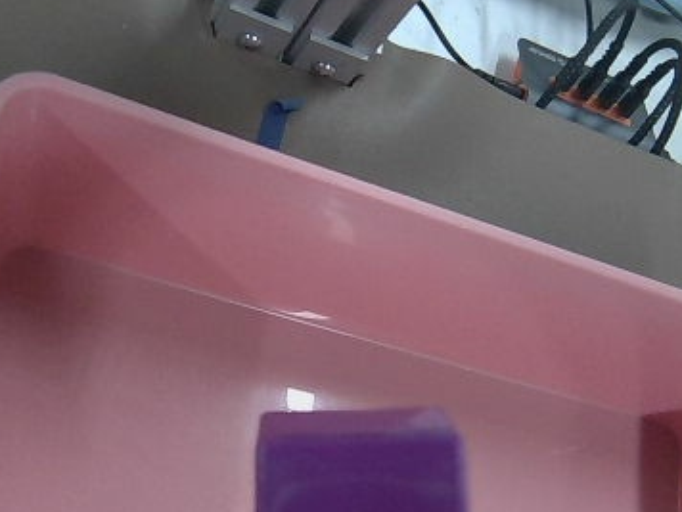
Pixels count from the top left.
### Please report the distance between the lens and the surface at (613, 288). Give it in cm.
29.2

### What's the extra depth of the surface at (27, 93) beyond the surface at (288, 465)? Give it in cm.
9.8

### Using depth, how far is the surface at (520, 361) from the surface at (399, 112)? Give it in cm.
12.1

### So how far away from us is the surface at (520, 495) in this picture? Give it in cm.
36.2

